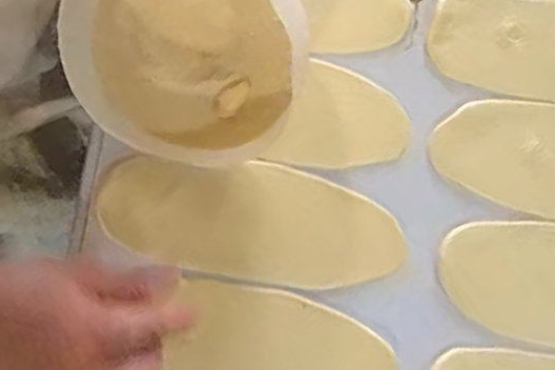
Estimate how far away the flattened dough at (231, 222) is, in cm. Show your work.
Edges: (95, 192), (405, 249)
True size ~ 24.0 cm
Size in pixels = sqrt((405 - 95)**2 + (249 - 192)**2) = 315 px
Focal length ~ 640 px
Depth = focal length * true size / size in pixels = 640 * 24.0 / 315 = 48.8 cm
